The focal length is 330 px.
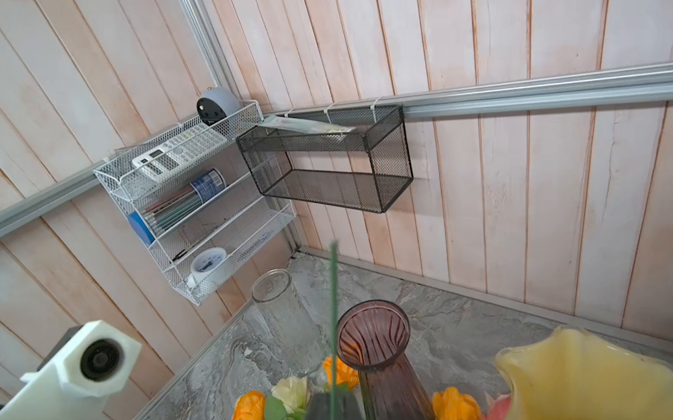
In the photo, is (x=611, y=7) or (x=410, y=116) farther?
(x=410, y=116)

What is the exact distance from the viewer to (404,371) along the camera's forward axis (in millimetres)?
403

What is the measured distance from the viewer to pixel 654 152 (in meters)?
0.419

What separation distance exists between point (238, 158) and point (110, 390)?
0.629 meters

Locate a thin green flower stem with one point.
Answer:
(333,288)

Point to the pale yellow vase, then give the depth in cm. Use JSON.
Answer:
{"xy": [594, 415], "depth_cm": 30.4}

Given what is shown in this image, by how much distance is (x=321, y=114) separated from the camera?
2.101 ft

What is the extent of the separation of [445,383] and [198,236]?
1.858 ft

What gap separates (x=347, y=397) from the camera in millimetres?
88

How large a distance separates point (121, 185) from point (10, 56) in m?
0.253

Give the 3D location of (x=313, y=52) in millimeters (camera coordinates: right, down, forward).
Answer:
(-43, -273, 621)

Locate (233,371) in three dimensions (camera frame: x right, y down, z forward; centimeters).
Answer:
(-22.7, 33.1, 70.0)

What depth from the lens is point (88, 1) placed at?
23.06 inches

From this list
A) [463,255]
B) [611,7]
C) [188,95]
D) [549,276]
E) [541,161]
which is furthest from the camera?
[188,95]

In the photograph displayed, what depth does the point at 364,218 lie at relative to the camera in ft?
2.584

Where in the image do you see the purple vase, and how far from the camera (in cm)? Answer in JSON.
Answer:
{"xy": [380, 379], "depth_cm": 40.7}

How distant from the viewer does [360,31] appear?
0.552 meters

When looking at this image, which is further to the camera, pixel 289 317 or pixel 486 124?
pixel 289 317

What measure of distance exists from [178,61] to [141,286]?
0.455 metres

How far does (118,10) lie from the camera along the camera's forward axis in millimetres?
619
